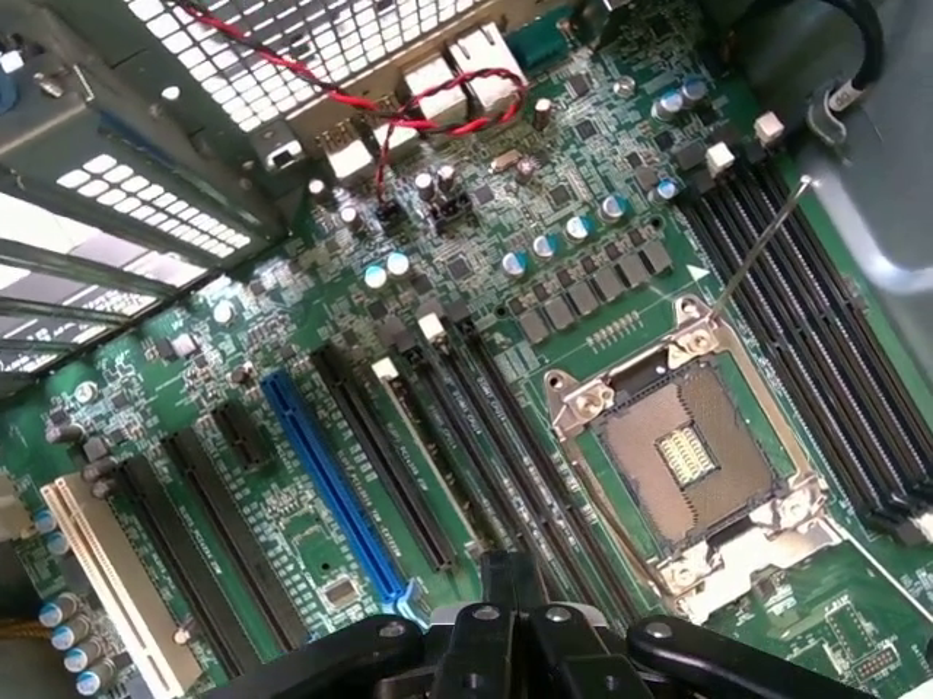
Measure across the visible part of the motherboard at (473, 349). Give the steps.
Actual size: about 30.1 cm
Endpoints: (94, 349), (903, 349)
Apparent size = 903 - 94 = 809 px
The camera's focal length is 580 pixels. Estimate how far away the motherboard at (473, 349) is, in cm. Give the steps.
Distance = focal length * actual size / apparent size = 580 * 30.1 / 809 = 21.6 cm
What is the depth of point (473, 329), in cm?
19.8
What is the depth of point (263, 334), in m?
0.21
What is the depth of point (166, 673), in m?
0.19
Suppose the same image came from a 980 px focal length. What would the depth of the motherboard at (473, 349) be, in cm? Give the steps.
Distance = focal length * actual size / apparent size = 980 * 30.1 / 809 = 36.5 cm
